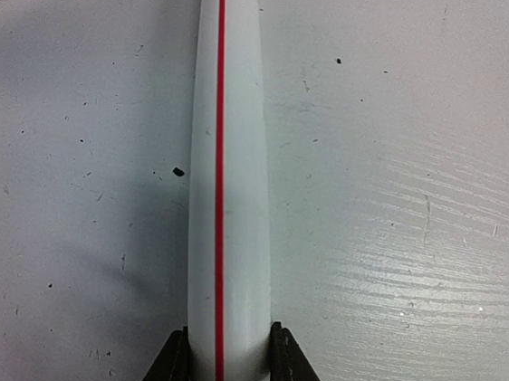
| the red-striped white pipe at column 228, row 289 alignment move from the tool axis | left by 0.2 cm, up by 2.0 cm |
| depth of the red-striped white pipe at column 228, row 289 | 8.9 cm |
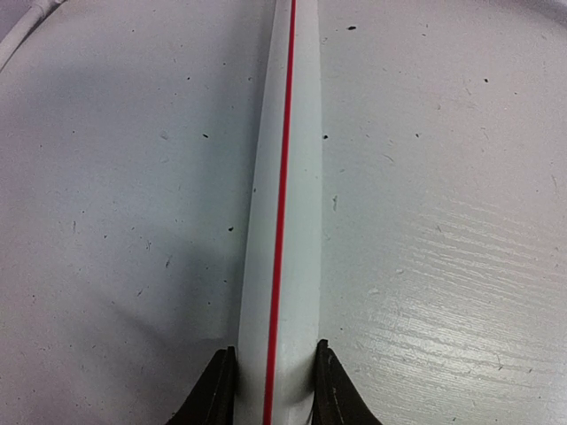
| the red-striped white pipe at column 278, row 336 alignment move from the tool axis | right by 0.1 cm, up by 0.9 cm |
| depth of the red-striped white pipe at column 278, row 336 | 9.2 cm |
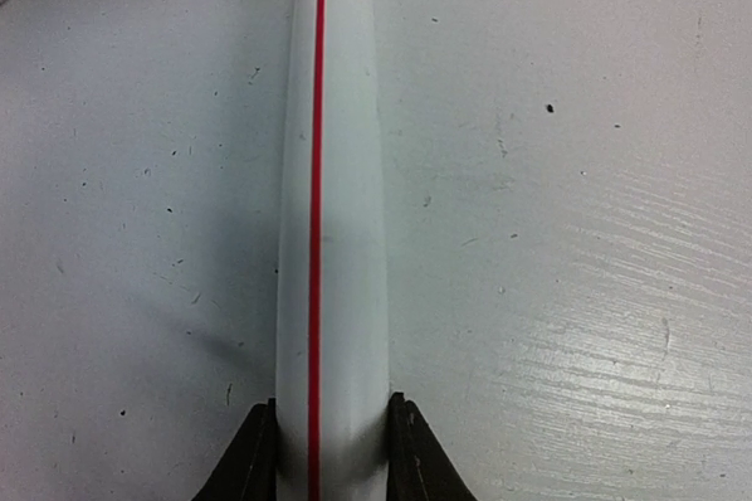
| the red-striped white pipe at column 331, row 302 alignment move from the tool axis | left by 0.2 cm, up by 2.5 cm |
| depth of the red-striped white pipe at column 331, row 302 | 9.6 cm |
